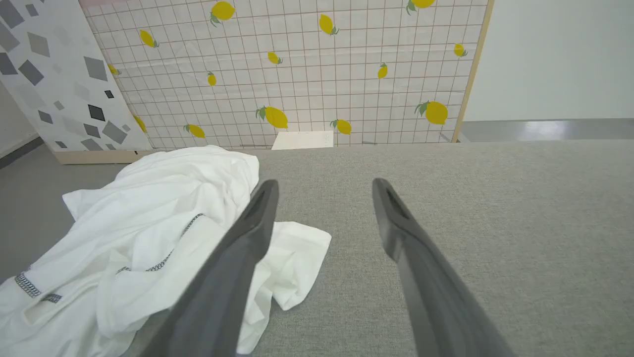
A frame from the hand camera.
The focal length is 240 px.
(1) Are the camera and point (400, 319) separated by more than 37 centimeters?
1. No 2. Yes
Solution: 1. No
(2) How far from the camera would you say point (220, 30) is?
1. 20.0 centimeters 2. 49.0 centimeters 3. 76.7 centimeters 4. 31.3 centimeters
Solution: 3. 76.7 centimeters
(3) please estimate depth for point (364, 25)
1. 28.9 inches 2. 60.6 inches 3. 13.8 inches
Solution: 1. 28.9 inches
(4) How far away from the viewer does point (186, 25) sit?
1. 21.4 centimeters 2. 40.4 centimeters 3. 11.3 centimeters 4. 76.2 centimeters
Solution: 4. 76.2 centimeters
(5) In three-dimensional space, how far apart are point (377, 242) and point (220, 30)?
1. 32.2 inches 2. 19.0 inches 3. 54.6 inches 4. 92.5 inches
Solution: 1. 32.2 inches
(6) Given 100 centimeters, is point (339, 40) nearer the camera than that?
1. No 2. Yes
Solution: 2. Yes
